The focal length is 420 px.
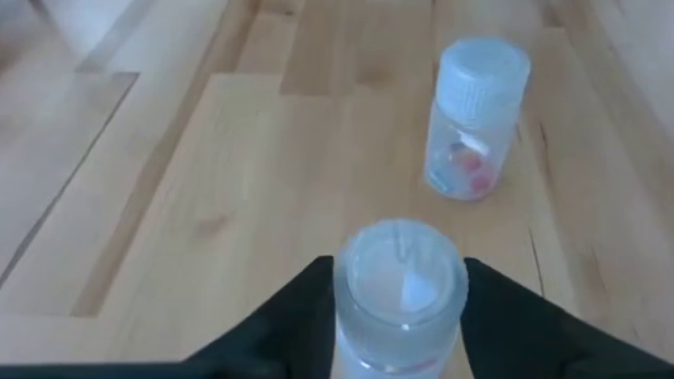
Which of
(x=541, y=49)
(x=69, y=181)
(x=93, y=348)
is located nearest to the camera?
(x=93, y=348)

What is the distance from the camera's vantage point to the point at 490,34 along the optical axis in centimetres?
32.3

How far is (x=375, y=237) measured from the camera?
0.095 m

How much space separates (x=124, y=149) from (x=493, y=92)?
0.666 ft

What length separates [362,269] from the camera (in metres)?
0.092

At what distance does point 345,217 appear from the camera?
0.210 meters

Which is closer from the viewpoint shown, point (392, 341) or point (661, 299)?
point (392, 341)

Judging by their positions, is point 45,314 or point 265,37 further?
point 265,37

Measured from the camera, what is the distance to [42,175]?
24.0 cm

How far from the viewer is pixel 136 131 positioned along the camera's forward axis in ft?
0.853

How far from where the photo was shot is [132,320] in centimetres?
18.0

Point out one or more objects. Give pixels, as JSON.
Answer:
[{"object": "clear bottle", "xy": [397, 315]}]

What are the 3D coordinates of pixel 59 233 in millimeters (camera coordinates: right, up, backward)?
(-136, -22, -213)

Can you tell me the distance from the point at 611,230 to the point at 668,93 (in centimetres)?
14.0

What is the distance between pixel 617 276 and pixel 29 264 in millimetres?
270

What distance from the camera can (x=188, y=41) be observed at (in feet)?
1.066

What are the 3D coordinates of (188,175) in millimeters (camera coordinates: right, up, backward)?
(-80, 7, -234)

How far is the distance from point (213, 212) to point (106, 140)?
0.093 metres
